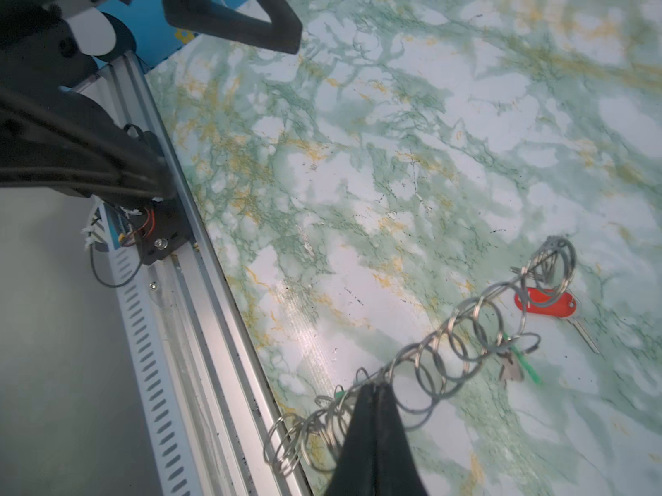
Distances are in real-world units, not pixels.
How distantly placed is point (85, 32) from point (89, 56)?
0.037 meters

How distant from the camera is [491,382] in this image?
0.233 metres

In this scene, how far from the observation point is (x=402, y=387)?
0.258 m

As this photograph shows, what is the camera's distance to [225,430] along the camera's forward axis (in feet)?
1.004

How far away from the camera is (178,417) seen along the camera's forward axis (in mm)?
327

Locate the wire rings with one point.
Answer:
(446,365)

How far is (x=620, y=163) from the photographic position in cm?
23.9

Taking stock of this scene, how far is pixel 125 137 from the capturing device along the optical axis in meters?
0.086

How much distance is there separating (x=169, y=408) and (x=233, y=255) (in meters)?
0.165

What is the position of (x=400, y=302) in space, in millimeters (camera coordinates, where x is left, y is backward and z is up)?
(-73, -278, -52)

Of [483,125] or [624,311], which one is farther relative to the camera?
[483,125]

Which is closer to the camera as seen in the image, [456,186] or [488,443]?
[488,443]

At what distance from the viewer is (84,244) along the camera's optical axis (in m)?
0.448

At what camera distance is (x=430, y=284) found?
273 mm

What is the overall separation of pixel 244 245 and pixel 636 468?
41.2 cm

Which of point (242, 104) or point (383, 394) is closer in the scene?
point (383, 394)

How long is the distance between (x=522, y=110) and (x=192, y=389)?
0.468 meters

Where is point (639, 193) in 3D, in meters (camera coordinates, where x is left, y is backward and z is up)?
(-0.297, -0.227, 0.049)
